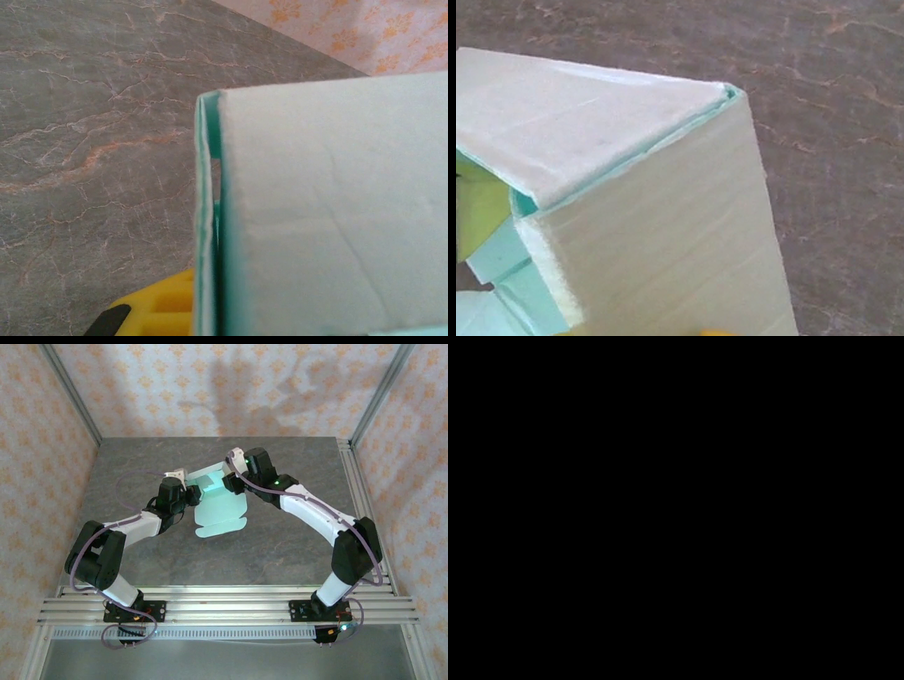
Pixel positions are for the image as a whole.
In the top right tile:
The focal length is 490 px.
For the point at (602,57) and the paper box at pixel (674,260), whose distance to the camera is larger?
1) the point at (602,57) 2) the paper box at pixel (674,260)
1

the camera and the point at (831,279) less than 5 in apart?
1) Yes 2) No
2

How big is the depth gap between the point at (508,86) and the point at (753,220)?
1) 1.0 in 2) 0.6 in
1

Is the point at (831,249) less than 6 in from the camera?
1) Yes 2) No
2

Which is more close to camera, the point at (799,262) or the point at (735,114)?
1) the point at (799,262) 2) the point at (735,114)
2

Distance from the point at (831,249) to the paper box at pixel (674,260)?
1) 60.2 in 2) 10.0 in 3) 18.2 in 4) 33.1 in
2

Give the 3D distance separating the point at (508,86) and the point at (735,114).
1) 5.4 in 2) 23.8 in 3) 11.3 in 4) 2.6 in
4

